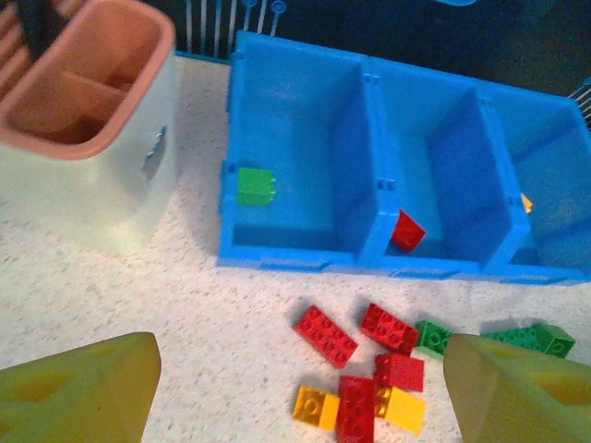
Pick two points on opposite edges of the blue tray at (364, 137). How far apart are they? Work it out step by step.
Physical size ≈ 24.9 cm
Opposite edges: (401, 276), (416, 67)
Size in the image = sqrt((416 - 401)^2 + (276 - 67)^2) = 210 px
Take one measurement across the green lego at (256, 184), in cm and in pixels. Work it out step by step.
Physical size ≈ 4.2 cm
Opposite edges: (256, 205), (257, 169)
Size in the image = sqrt((257 - 256)^2 + (205 - 169)^2) = 36 px
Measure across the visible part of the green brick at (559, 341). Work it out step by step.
Physical size ≈ 4.2 cm
Opposite edges: (538, 336), (572, 345)
Size in the image = sqrt((572 - 538)^2 + (345 - 336)^2) = 35 px
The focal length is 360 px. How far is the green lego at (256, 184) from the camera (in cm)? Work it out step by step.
Depth = focal length * physical size / size in the image = 360 * 4.2 / 36 = 42.0 cm
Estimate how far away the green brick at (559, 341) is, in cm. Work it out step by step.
Depth = focal length * physical size / size in the image = 360 * 4.2 / 35 = 43.2 cm
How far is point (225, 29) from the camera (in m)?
0.483
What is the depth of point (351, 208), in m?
0.396
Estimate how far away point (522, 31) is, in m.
0.483
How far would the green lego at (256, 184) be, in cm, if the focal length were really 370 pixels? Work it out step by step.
Depth = focal length * physical size / size in the image = 370 * 4.2 / 36 = 43.2 cm
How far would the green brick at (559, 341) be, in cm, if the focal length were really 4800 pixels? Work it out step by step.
Depth = focal length * physical size / size in the image = 4800 * 4.2 / 35 = 576.0 cm
